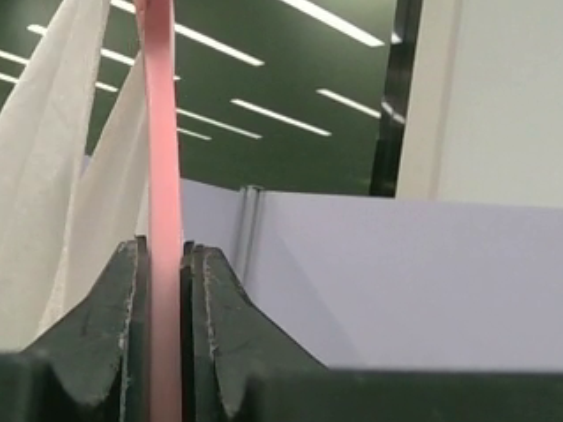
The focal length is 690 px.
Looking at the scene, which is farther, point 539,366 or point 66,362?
point 539,366

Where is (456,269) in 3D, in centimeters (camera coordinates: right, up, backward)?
(22.1, -7.4, -92.6)

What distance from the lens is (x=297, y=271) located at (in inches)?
44.19

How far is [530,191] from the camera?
4.101 feet

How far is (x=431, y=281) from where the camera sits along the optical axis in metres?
0.948

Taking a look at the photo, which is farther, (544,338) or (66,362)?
(544,338)

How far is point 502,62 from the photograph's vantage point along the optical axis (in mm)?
1345

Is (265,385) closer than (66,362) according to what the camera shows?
Yes

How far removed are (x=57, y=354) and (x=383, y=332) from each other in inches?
36.71

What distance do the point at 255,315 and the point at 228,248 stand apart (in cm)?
106.9

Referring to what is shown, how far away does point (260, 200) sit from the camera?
3.961ft

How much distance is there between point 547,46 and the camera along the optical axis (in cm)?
126.8

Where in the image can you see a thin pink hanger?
[154,112]

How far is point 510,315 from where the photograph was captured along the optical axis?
2.841ft

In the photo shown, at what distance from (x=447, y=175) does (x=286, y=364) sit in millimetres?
1355

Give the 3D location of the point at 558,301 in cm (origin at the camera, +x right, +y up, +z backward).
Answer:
(30.9, -10.1, -82.9)

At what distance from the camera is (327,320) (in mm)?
1062

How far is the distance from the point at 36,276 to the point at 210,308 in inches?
3.97
